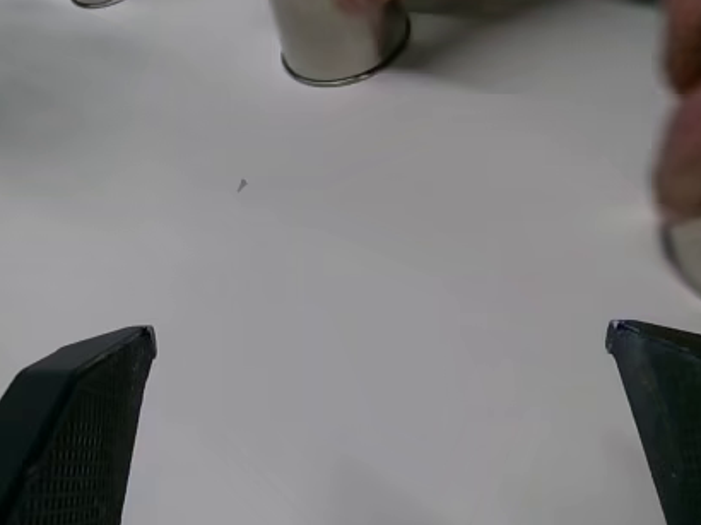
What's the depth to the spot at pixel (640,330)? Roughly is fine. 4in
As seen in the photo, which lies farther from the camera: the spot at pixel (81,387) or the spot at pixel (74,33)? The spot at pixel (74,33)
Find the depth of the spot at pixel (354,50). Roughly is fine. 11in
Camera-to-spot at pixel (500,19) range? Roughly is fine. 12in
Give the depth of the spot at pixel (5,411) relative to the camera. Roughly is fine. 3in
Distance from camera to the spot at pixel (375,171): does it exceed 6in? (Y/N) Y
Report the point-to-point distance between the spot at pixel (375,171) and the spot at pixel (640,330). Roughly is fine. 7in
what is distance between the spot at pixel (500,19) and the spot at pixel (5,411)
Roughly is fine. 11in
